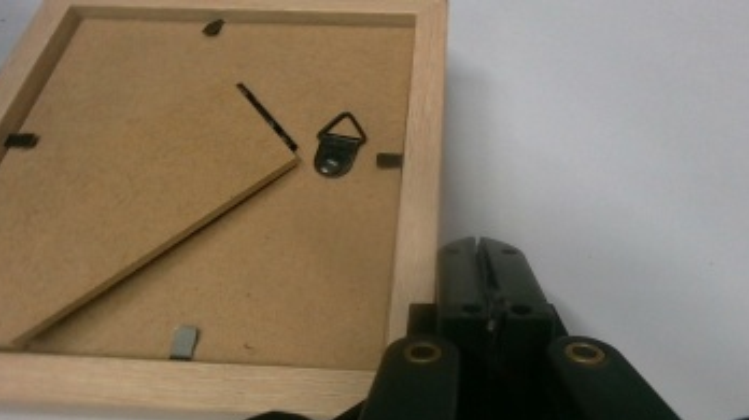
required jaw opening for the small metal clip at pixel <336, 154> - 1.1 centimetres
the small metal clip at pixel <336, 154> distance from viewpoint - 11.6 centimetres
